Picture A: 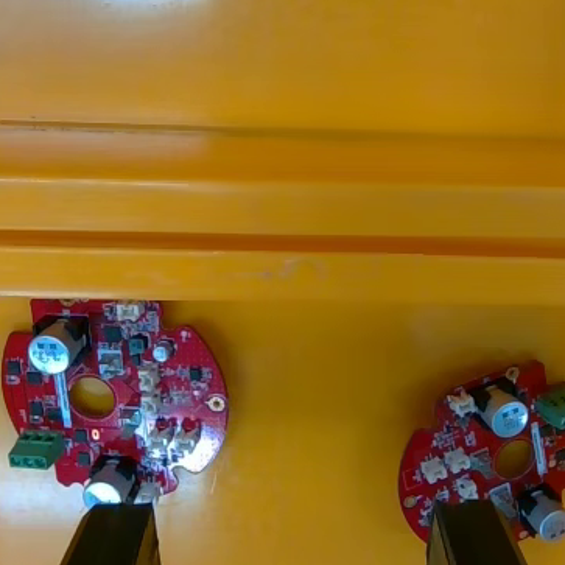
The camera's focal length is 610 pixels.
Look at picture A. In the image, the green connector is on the left.
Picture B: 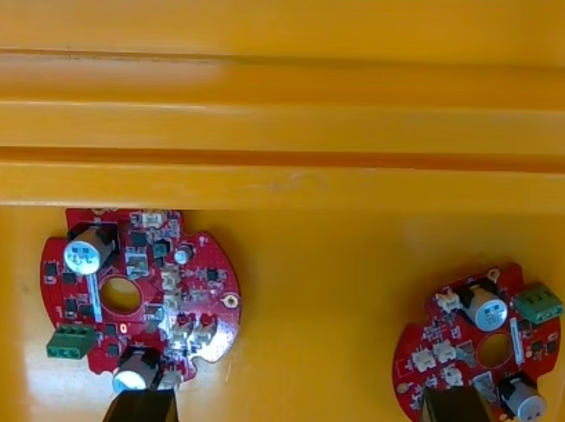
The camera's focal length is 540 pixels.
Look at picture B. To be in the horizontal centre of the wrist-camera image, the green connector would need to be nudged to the right.
